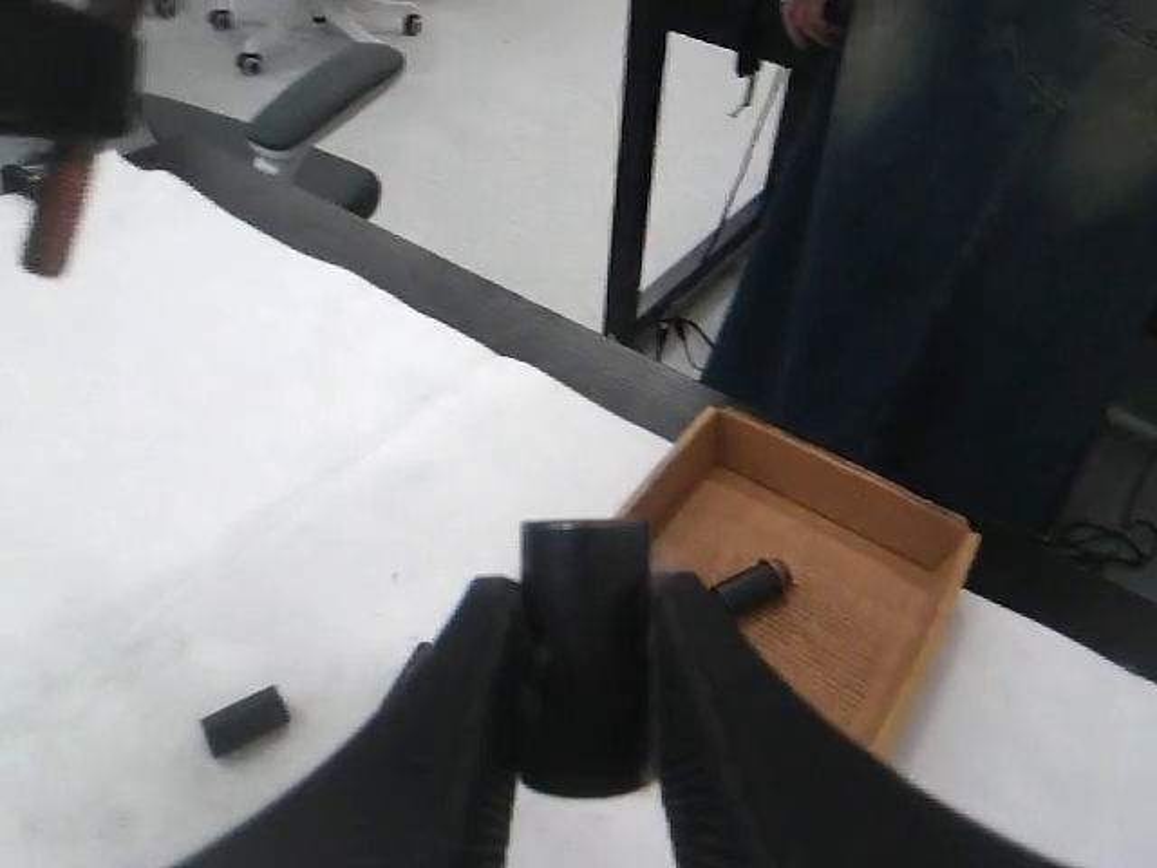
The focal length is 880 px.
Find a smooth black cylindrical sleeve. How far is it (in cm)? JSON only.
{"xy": [586, 653], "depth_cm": 10.7}
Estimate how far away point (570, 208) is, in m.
2.133
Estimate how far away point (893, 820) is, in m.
0.065
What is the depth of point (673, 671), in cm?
9.7
